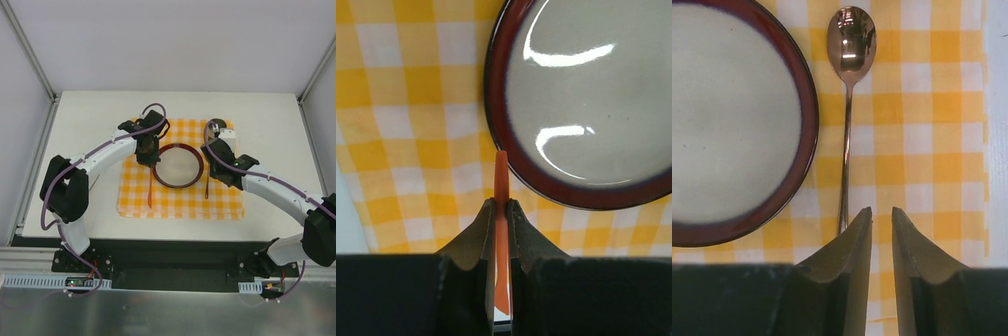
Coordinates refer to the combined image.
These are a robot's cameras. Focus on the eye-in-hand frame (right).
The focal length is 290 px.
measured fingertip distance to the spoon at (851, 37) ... 5.6in
